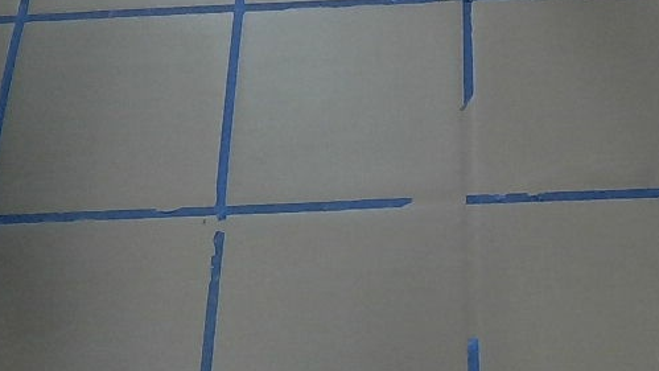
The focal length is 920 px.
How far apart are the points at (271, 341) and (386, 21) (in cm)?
36.3
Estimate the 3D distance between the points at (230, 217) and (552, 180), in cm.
31.4
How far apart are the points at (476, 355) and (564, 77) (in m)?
0.304
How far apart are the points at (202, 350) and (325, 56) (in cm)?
32.6
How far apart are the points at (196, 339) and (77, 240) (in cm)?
16.7
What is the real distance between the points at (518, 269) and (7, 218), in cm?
50.1
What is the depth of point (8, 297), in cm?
86.9
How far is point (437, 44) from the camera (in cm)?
95.6
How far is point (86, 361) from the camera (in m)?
0.835
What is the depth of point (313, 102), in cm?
93.9
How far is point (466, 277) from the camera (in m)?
0.851
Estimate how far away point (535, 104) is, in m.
0.922
